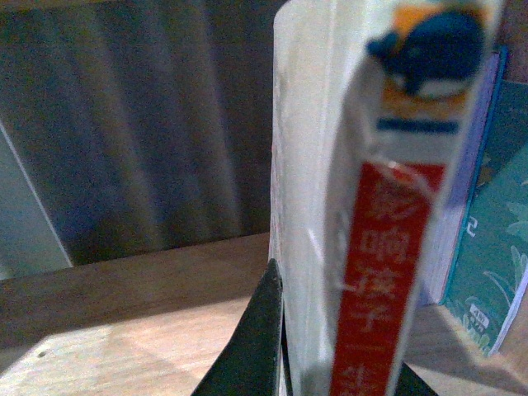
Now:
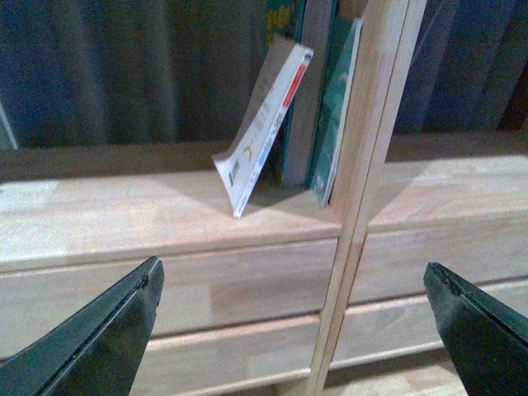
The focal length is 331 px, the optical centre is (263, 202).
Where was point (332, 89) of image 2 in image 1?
[505, 192]
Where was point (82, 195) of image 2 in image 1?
[142, 356]
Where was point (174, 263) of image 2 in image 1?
out of view
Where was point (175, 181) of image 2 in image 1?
hidden
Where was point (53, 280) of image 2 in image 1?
out of view
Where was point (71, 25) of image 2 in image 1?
[113, 120]
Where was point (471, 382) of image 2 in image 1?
on the gripper
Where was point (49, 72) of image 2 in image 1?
[93, 173]
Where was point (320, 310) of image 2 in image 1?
out of view
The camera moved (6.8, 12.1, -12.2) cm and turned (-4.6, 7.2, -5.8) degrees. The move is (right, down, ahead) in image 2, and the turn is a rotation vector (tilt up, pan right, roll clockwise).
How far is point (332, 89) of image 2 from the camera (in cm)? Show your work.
Match in image 1: (505, 192)
Lens distortion: small
With the camera's turn undone = (505, 192) rotated by (4.6, -7.2, 5.8) degrees = (448, 188)
Parallax in x = 448 - 332 = 116 px
Pixels from centre = 448 - 263 = 185 px
Depth = (focal length × move right - pixels from centre × move ahead) / parallax = (331 × 6.8 - 185 × (-12.2)) / 116 = (2250.8 - (-2257)) / 116 = 4507.8 / 116 = 38.9 cm
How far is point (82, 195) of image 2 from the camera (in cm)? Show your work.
Match in image 1: (142, 356)
Lens distortion: small
With the camera's turn undone = (142, 356) rotated by (4.6, -7.2, 5.8) degrees = (83, 317)
Parallax in y = 317 - 195 = 122 px
Pixels from centre = 317 - 202 = 115 px
Depth = (focal length × move down - pixels from centre × move ahead) / parallax = (331 × 12.1 - 115 × (-12.2)) / 122 = (4005.1 - (-1403)) / 122 = 5408.1 / 122 = 44.3 cm
